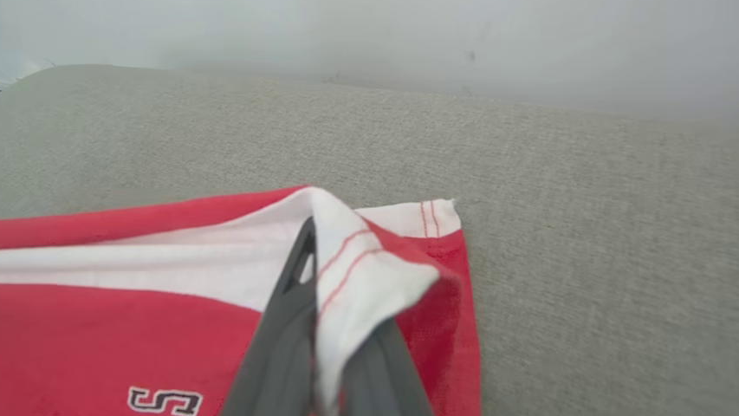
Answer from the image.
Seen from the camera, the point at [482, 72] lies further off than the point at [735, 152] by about 24.3 cm.
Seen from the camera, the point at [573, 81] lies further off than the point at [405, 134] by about 16.5 cm.
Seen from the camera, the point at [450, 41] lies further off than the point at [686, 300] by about 26.3 cm.
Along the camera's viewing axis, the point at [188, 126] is 29.7 cm out.
